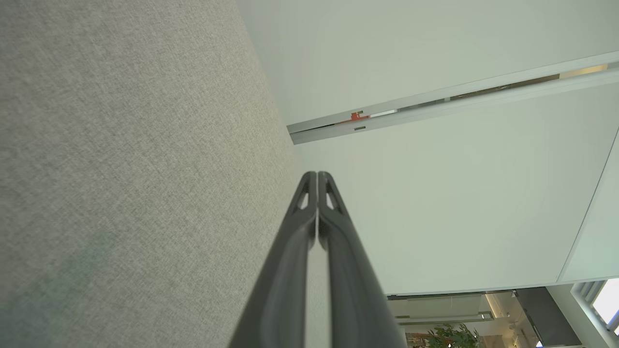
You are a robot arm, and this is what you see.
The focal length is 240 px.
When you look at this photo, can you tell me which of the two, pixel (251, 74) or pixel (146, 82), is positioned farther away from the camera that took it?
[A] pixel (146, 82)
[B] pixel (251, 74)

[B]

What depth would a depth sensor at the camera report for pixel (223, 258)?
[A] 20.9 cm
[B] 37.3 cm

[A]

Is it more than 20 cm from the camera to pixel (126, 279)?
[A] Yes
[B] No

[B]

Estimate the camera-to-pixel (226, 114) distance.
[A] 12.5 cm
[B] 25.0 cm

[B]

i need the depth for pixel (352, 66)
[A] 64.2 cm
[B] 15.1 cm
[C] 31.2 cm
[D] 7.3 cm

[A]

